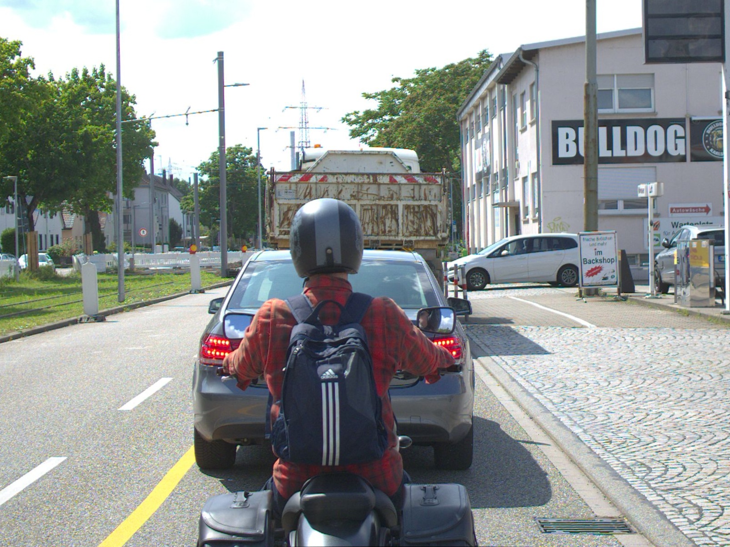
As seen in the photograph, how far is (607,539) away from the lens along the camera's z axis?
834 cm

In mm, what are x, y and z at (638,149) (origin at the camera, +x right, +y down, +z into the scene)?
(8686, -3905, 49442)

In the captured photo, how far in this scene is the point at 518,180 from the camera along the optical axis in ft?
209

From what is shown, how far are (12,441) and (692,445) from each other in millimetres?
5201

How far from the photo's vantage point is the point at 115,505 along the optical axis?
30.1 feet

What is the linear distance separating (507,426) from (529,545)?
5.07 meters

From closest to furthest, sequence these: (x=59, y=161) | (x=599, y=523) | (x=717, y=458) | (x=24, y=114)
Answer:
(x=599, y=523)
(x=717, y=458)
(x=24, y=114)
(x=59, y=161)

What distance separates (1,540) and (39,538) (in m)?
0.21

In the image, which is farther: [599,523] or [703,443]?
[703,443]

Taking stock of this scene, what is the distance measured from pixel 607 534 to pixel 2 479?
13.2ft

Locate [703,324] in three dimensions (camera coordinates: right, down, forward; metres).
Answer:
(5.29, 0.80, 24.34)

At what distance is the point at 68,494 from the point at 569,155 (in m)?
41.0

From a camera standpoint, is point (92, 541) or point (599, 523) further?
point (599, 523)

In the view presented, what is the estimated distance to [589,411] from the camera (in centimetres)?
1368

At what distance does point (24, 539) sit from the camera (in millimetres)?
8184

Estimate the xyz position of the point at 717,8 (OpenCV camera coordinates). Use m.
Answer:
(5.76, -4.29, 25.41)

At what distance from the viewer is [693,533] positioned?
26.5 ft

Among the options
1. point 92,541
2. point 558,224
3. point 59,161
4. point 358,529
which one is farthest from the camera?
point 59,161

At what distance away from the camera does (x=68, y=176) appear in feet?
243

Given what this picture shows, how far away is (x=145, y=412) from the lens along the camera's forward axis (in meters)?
13.8

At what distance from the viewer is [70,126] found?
73819mm

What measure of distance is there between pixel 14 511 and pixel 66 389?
7477mm

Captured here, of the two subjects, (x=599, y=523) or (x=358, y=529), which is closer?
(x=358, y=529)
